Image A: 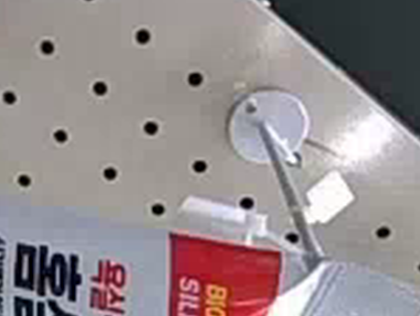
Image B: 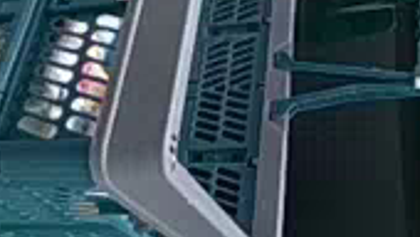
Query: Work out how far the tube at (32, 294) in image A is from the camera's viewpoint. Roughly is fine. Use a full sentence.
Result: The distance from the camera to the tube at (32, 294) in image A is 10 centimeters.
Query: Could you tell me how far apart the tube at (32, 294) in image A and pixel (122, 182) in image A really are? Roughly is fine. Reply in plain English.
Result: Straight-line distance, the tube at (32, 294) in image A to pixel (122, 182) in image A: 18 centimeters.
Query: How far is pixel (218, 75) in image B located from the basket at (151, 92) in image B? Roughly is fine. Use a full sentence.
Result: The distance from pixel (218, 75) in image B to the basket at (151, 92) in image B is 24 centimeters.
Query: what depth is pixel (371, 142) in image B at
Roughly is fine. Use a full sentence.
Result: Measured from the camera, pixel (371, 142) in image B is 47 centimeters away.
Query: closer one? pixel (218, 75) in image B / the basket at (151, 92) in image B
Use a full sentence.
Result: Of pixel (218, 75) in image B and the basket at (151, 92) in image B, the shallower in depth is the basket at (151, 92) in image B.
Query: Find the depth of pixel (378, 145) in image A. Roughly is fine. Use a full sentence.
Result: From the lens, pixel (378, 145) in image A is about 29 centimeters away.
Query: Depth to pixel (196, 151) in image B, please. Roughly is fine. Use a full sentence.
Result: Pixel (196, 151) in image B sits 39 centimeters from the camera.
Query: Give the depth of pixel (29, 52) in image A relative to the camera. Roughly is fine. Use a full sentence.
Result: The range from the camera to pixel (29, 52) in image A is 26 centimeters.
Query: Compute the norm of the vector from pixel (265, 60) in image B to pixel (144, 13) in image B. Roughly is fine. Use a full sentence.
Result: A string stretched from pixel (265, 60) in image B to pixel (144, 13) in image B would measure 21 centimeters.
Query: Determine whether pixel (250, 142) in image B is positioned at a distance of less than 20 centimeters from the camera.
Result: No.
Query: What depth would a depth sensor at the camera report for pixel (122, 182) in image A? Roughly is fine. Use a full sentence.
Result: From where the picture was taken, pixel (122, 182) in image A is about 28 centimeters away.
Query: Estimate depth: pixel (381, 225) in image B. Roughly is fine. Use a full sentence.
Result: The camera sees pixel (381, 225) in image B at a depth of 44 centimeters.
